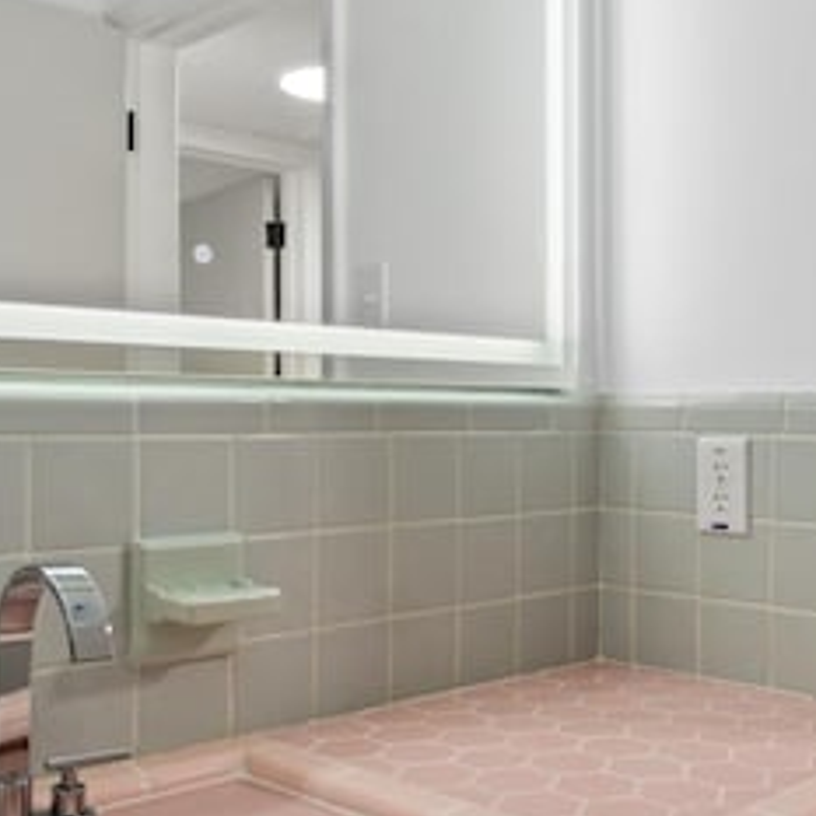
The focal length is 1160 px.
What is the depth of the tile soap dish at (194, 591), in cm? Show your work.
Endpoints: (125, 593), (281, 593)
Real size ~ 15.5 cm
Size in the image = 281 - 125 = 156 px
Distance = focal length * real size / size in the image = 1160 * 15.5 / 156 = 115.3 cm
